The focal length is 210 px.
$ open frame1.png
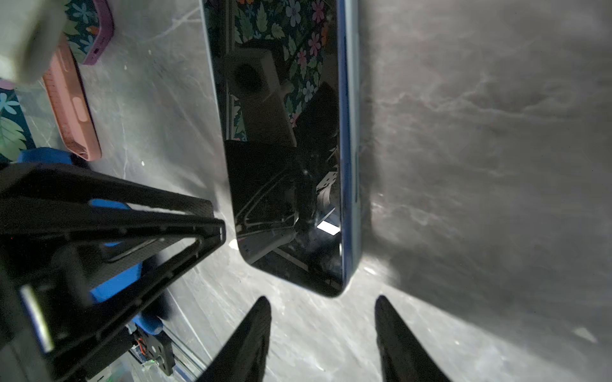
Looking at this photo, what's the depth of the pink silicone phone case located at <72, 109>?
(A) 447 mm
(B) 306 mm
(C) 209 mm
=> C
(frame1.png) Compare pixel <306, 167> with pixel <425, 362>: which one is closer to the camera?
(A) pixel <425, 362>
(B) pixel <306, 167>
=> A
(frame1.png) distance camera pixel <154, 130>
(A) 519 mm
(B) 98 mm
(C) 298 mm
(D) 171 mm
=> D
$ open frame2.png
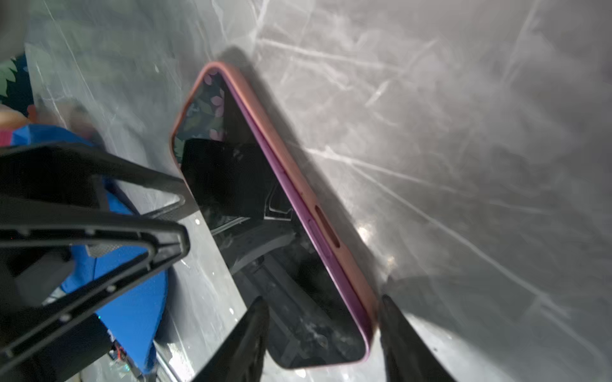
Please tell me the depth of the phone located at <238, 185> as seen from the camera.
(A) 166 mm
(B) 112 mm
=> B
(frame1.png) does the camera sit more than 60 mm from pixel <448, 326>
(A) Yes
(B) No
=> A
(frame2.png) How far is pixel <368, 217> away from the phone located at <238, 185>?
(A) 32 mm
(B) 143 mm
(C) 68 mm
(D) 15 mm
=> C
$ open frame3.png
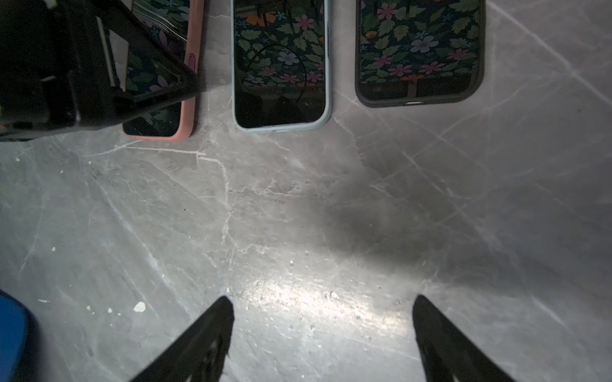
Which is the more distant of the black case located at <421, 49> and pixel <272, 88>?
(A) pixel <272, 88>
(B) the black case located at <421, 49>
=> A
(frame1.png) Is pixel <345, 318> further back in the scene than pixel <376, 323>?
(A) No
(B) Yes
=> B
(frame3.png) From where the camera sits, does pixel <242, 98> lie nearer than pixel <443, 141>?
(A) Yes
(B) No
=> B
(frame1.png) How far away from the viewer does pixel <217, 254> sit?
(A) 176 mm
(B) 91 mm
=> A
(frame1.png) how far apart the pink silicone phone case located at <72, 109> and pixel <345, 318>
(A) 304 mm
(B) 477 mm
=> A
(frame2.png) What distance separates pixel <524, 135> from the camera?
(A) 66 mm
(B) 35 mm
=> A
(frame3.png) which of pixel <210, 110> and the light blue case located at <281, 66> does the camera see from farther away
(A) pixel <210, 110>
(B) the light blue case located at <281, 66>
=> A
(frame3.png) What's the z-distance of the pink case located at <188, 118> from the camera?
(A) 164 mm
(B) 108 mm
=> A
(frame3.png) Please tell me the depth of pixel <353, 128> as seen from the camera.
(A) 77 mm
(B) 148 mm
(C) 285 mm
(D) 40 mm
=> B
